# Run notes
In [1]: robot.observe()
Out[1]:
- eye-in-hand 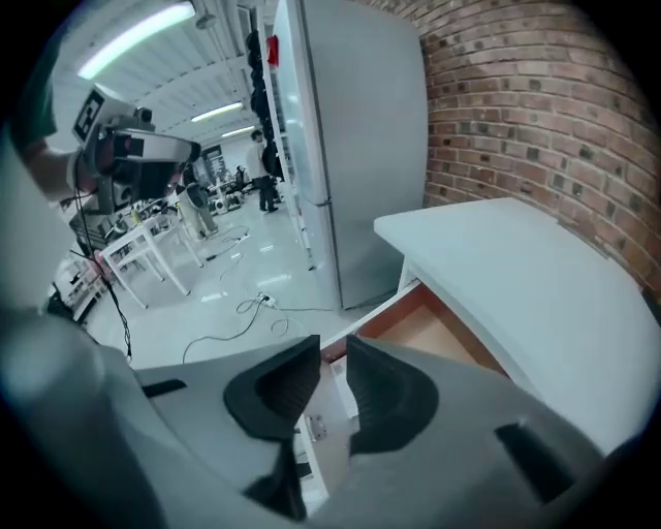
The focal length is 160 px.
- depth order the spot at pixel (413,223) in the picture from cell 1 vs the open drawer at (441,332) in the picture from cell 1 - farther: The open drawer at (441,332) in the picture from cell 1.
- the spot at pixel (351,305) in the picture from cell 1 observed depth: 922 mm.
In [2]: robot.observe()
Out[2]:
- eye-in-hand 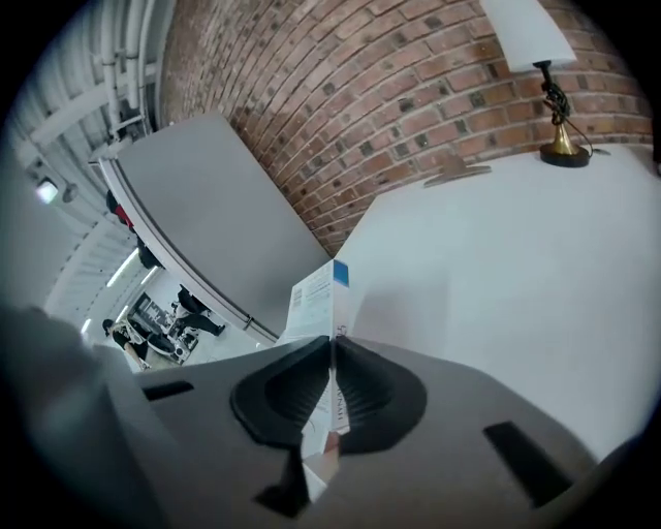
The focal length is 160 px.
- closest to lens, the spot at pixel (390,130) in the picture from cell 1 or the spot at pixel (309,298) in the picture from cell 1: The spot at pixel (390,130) in the picture from cell 1.
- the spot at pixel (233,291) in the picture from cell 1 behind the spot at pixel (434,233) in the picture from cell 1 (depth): 975 mm.
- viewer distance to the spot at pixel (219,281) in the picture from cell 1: 1283 mm.
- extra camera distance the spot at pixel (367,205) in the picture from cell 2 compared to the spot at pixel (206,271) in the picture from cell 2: 158 mm.
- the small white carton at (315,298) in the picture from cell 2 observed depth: 142 mm.
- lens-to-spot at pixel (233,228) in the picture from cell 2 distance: 520 mm.
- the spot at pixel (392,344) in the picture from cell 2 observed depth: 157 mm.
